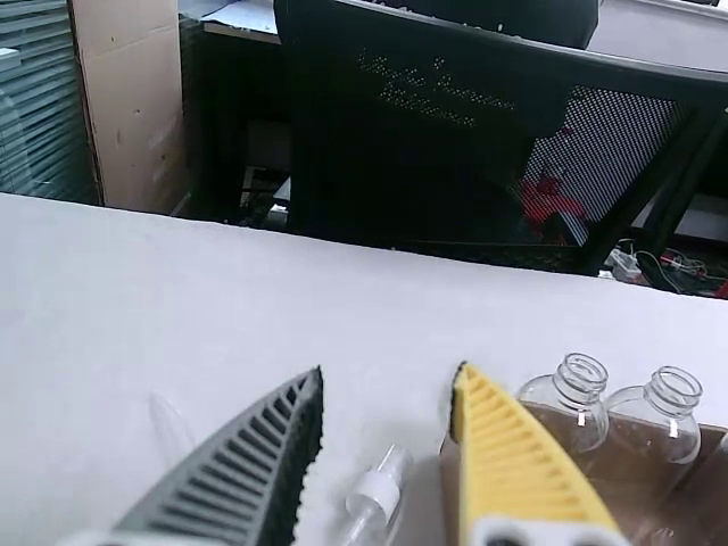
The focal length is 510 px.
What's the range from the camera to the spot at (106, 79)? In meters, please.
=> 1.008 meters
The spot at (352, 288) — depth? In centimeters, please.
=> 43.2 centimeters
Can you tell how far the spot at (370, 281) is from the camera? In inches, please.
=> 17.5 inches
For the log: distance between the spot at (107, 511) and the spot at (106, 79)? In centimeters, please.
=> 98.5 centimeters
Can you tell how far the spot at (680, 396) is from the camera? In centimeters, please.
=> 21.7 centimeters
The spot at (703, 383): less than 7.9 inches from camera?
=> nope
